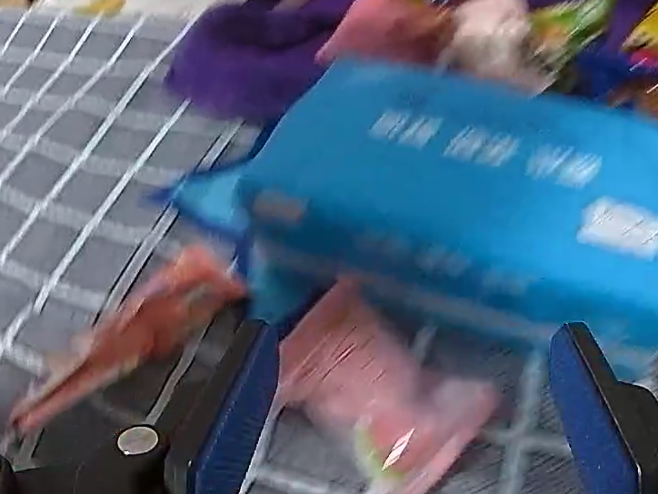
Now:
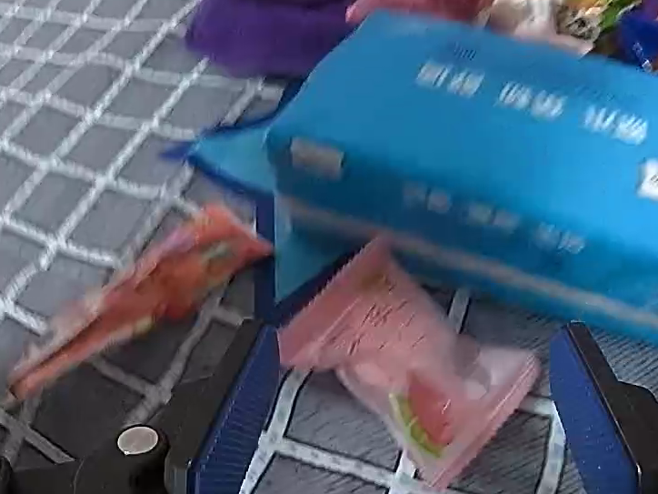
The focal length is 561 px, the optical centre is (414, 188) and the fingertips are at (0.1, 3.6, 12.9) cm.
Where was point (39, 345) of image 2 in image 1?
[36, 384]
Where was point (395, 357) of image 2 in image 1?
[358, 391]
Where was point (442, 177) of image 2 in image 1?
[400, 222]
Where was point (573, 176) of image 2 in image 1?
[518, 220]
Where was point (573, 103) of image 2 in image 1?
[525, 144]
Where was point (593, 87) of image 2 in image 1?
[546, 128]
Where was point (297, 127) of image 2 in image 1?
[265, 177]
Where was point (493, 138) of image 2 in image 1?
[443, 185]
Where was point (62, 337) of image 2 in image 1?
[57, 378]
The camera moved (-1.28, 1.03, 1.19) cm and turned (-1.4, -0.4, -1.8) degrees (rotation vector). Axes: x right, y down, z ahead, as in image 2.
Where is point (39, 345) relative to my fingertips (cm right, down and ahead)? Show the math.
Same point in image 1: (36, 384)
Lens distortion: too large to triangulate
Depth by eye ≈ 14.2 cm
Right of the camera ≈ -11.7 cm
Down from the camera ≈ 4.9 cm
From the fingertips = (right, down, depth) - fingertips = (-11.7, 4.9, 14.2) - (0.1, 3.6, 12.9) = (-11.8, 1.3, 1.3) cm
Is that point where the fingertips would close? no
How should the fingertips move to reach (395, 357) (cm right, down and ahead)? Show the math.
Same point in image 1: (358, 391)
Lens distortion: small
With the camera's turn undone = (358, 391) rotated by (1.4, 0.4, 1.8) degrees = (356, 374)
Parallax in x = 356 - 395 = -39 px
Pixels from centre = 356 - 414 = -58 px
Depth = (focal length * move right - pixels from centre * move ahead) / parallax = (561 * (-1.28) - (-58) * 1.19) / (-39) = (-718.08 - (-69.02)) / (-39) = -649.06 / (-39) = 16.6 cm
Right of the camera = (x - centre x) * depth / focal length = (395 - 414) * 16.6 / 561 = -0.6 cm
Down from the camera = (y - centre y) * depth / focal length = (357 - 188) * 16.6 / 561 = 5.0 cm
From the fingertips = (right, down, depth) - fingertips = (-0.6, 5.0, 16.6) - (0.1, 3.6, 12.9) = (-0.7, 1.4, 3.7) cm
Is that point where the fingertips would close? no
